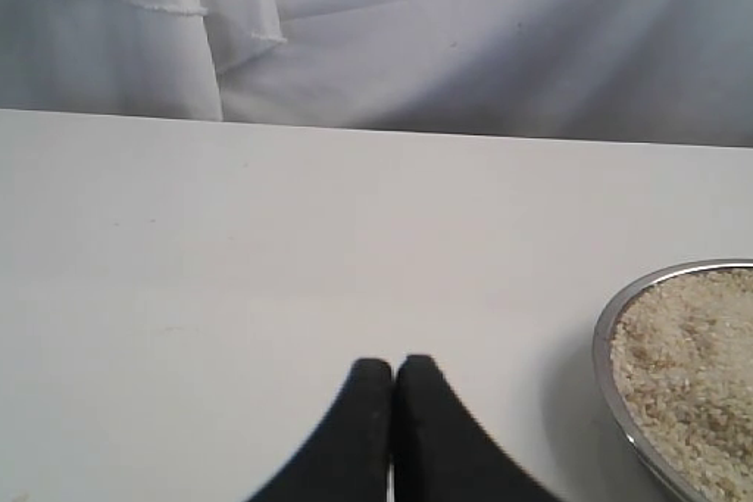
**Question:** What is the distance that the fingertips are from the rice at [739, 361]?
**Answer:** The rice at [739, 361] is 30.4 centimeters away.

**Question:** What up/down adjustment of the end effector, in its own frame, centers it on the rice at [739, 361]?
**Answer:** It's 11.2 centimeters down in the gripper's frame.

